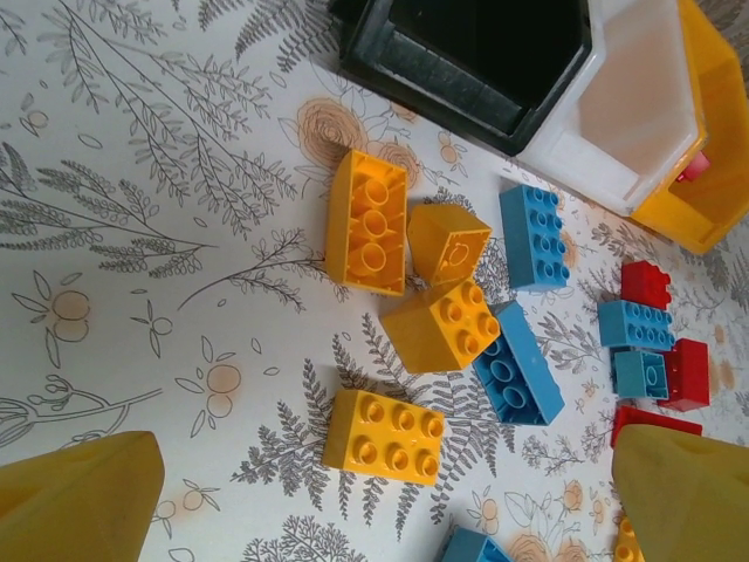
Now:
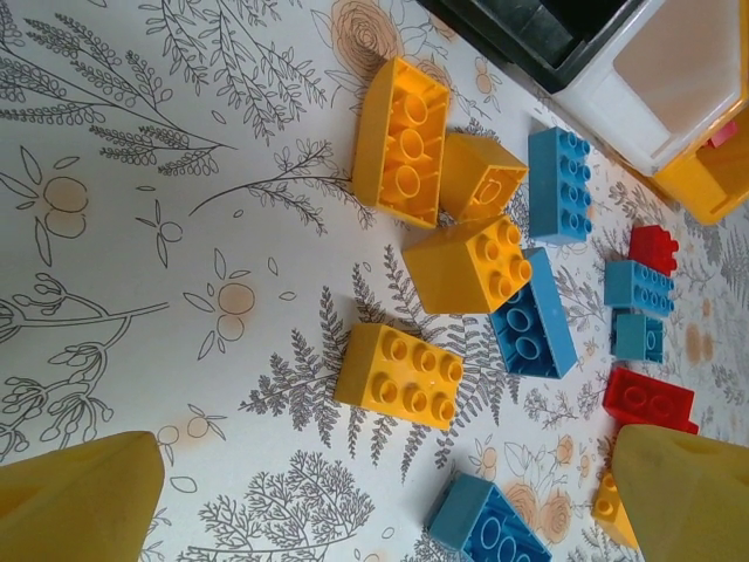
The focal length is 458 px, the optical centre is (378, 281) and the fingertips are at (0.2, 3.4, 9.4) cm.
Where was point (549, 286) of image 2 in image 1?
[526, 336]
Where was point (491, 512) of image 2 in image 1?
out of view
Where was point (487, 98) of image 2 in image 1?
[453, 167]
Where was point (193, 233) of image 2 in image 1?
[182, 325]
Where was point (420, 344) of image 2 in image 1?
[399, 405]
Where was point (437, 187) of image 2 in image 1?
[402, 258]
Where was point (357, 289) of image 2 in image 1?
[338, 358]
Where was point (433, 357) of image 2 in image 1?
[412, 416]
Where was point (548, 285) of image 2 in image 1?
[524, 335]
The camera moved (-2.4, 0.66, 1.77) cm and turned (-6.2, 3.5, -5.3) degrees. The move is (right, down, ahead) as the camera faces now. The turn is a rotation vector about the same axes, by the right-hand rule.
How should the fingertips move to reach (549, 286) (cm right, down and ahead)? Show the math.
Same point in image 1: (526, 336)
Lens distortion: small
Without the rotation = (526, 336) rotated by (6.2, -3.5, 5.3) degrees = (491, 298)
Parallax in x = 491 - 549 = -58 px
Pixels from centre = 491 - 378 = 113 px
Depth = (focal length * move right - pixels from centre * move ahead) / parallax = (458 * (-2.4) - 113 * 1.77) / (-58) = (-1099.2 - 200.01) / (-58) = -1299.21 / (-58) = 22.4 cm
Right of the camera = (x - centre x) * depth / focal length = (549 - 378) * 22.4 / 458 = 8.4 cm
Down from the camera = (y - centre y) * depth / focal length = (286 - 281) * 22.4 / 458 = 0.2 cm
From the fingertips = (right, down, depth) - fingertips = (8.4, 0.2, 22.4) - (0.2, 3.4, 9.4) = (8.2, -3.2, 13.0) cm
If I closed now, would that point be between the fingertips? no
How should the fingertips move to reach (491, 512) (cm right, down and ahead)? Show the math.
Same point in image 1: out of view, so can't triangulate
Depth: about 21.2 cm
Right of the camera = (x - centre x) * depth / focal length = (491 - 378) * 21.2 / 458 = 5.2 cm
Down from the camera = (y - centre y) * depth / focal length = (512 - 281) * 21.2 / 458 = 10.7 cm
From the fingertips = (right, down, depth) - fingertips = (5.2, 10.7, 21.2) - (0.2, 3.4, 9.4) = (5.0, 7.3, 11.8) cm
If I closed now, would that point be between the fingertips? no
